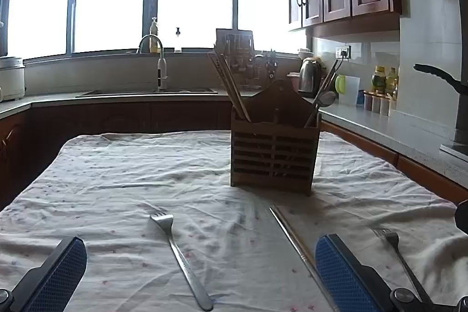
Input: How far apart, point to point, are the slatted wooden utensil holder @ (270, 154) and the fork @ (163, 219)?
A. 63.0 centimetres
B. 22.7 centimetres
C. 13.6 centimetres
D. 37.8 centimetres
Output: B.
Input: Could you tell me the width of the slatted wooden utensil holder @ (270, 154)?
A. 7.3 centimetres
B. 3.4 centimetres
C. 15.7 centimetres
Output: C.
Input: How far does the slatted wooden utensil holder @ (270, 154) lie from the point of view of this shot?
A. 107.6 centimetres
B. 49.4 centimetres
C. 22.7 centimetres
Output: B.
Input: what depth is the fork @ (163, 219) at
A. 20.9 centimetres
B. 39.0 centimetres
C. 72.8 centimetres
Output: B.
